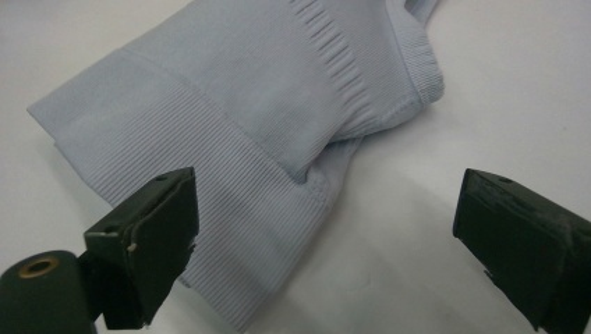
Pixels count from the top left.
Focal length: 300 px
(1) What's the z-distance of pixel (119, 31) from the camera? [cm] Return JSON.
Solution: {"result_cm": 23.9}
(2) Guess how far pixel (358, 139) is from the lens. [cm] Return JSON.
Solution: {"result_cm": 16.1}
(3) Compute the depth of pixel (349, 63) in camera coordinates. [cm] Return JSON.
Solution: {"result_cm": 15.0}
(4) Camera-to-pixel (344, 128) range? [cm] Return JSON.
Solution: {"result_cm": 15.1}
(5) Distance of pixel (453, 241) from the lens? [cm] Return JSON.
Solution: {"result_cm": 12.7}
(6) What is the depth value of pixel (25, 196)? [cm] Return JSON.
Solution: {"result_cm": 15.2}
